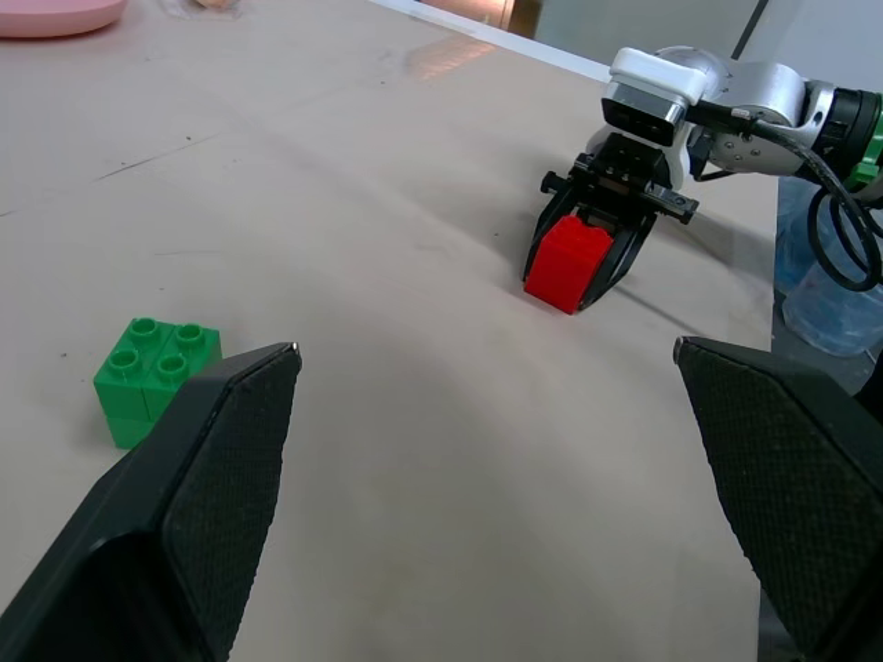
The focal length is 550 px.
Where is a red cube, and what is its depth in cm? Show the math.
Location: (569, 264)
Opposite edges: (545, 301), (585, 225)
Apparent span = √((585 − 545)² + (301 − 225)²) = 86 px
Real span ≈ 4.7 cm
Depth = focal length × real span ÷ apparent span = 550 × 4.7 ÷ 86 = 30.1 cm
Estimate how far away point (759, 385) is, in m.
0.077
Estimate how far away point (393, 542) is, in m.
0.191
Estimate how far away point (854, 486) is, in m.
0.060
